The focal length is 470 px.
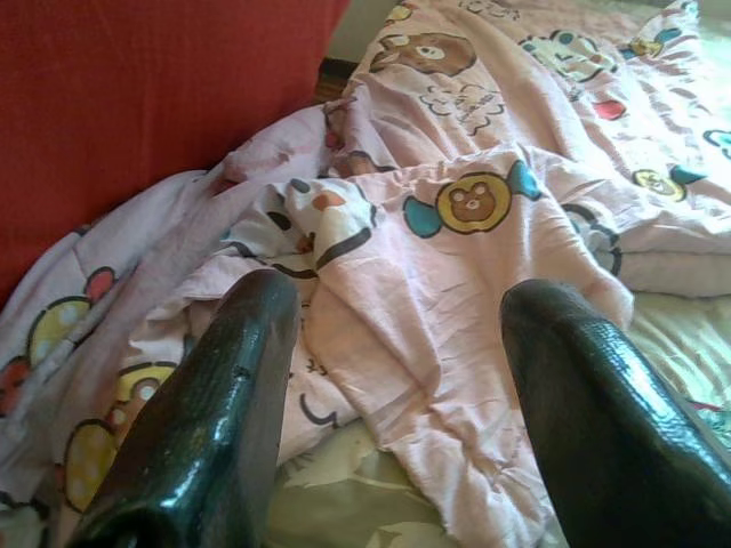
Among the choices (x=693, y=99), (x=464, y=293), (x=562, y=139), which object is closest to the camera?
(x=464, y=293)

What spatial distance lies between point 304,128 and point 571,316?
1.767ft

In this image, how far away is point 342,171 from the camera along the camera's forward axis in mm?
566

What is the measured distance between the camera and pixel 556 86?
759 millimetres

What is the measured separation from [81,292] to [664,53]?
1.12m

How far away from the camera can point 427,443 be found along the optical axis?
1.167 feet

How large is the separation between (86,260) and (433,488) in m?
0.33

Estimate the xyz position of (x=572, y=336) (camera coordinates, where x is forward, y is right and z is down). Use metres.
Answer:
(0.071, 0.032, 0.009)

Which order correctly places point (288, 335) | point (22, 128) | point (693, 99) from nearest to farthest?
point (288, 335) → point (22, 128) → point (693, 99)

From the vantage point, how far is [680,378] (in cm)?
44.2

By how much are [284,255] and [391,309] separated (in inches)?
4.55

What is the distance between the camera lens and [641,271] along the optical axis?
50.0 cm

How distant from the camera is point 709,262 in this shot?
1.642ft

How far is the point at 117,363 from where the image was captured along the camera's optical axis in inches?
13.46

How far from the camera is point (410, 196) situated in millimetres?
496

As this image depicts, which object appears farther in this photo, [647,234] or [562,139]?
[562,139]

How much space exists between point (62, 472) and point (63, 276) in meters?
0.15

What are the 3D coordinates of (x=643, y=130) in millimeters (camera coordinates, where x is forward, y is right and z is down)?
(741, 444, -234)

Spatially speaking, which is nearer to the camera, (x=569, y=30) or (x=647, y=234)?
(x=647, y=234)

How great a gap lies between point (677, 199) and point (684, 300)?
0.19 meters

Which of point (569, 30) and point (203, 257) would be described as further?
point (569, 30)

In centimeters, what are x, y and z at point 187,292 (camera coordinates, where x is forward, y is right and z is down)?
(34.3, -13.4, 1.3)

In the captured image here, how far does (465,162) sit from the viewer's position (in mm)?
497
